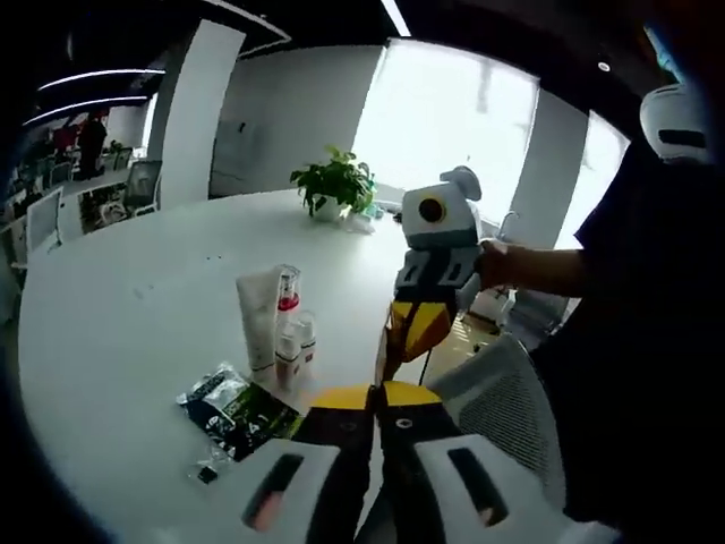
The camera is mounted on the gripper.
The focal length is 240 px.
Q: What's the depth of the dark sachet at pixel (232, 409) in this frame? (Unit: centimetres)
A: 24.9 cm
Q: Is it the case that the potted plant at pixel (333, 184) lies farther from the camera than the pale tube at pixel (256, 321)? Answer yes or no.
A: yes
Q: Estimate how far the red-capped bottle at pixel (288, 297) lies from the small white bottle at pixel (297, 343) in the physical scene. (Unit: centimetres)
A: 6.5 cm
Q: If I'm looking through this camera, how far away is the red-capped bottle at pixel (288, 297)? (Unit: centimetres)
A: 31.2 cm
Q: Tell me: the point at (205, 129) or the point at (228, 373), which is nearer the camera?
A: the point at (228, 373)
